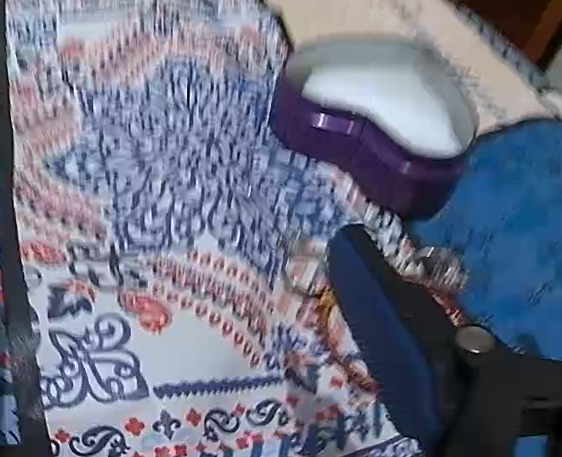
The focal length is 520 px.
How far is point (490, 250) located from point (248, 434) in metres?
0.14

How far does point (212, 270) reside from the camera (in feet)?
0.62

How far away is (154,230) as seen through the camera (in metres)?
0.19

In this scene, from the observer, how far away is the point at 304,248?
0.721ft

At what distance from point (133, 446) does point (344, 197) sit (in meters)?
0.15

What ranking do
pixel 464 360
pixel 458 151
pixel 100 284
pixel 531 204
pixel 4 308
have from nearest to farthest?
1. pixel 464 360
2. pixel 4 308
3. pixel 100 284
4. pixel 458 151
5. pixel 531 204

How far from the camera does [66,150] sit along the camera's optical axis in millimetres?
208

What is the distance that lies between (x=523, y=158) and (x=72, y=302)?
241 millimetres

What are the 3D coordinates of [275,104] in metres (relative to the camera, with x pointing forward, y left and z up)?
(0.244, 0.002, 0.058)

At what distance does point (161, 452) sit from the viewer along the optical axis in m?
0.14

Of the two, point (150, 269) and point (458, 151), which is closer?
point (150, 269)

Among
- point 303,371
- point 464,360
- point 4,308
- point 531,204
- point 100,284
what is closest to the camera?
point 464,360

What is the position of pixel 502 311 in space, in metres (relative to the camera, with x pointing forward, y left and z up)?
(0.220, -0.101, -0.042)

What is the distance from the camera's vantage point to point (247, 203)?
0.728 ft

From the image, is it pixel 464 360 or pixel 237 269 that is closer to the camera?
pixel 464 360

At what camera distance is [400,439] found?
174mm

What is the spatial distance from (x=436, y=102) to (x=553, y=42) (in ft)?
3.82

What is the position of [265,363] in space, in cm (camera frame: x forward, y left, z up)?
(17.7, 0.3, -4.7)

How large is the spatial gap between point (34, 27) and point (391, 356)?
0.828 ft

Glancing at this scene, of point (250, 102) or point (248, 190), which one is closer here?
point (248, 190)

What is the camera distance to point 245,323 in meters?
0.18

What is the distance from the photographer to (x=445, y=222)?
244 mm

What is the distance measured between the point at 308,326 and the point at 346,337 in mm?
16
